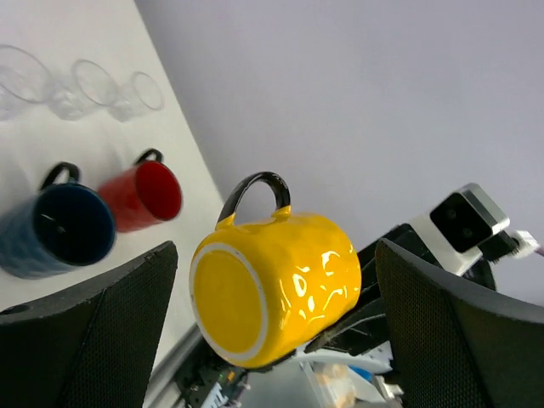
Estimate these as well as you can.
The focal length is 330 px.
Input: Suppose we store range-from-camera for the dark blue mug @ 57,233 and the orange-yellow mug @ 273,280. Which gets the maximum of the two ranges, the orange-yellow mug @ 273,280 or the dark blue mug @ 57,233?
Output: The dark blue mug.
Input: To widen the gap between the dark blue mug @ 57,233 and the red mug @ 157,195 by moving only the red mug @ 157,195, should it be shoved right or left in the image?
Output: Right.
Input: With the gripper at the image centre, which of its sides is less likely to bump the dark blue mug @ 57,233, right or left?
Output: Right.
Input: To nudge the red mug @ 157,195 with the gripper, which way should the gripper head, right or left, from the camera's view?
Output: Left.
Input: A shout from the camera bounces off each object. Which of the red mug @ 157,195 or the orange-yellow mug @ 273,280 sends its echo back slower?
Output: The red mug.
